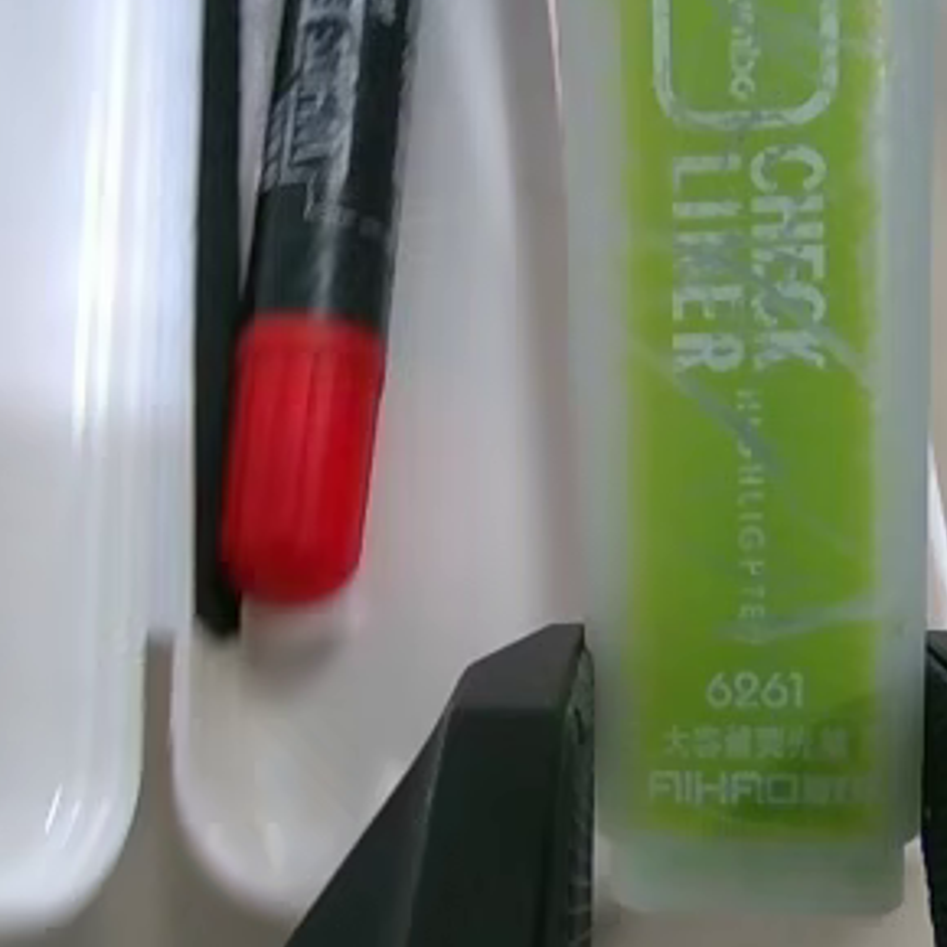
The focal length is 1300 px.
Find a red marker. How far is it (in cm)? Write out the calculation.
Location: (305, 413)
Opposite edges: (264, 184), (397, 197)
Size in pixels = √((397 − 264)² + (197 − 184)²) = 134 px
Actual size ≈ 1.6 cm
Depth = focal length × actual size / size in pixels = 1300 × 1.6 / 134 = 15.5 cm
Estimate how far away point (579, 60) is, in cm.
8.4
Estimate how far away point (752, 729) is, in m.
0.092
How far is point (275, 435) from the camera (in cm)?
15.0
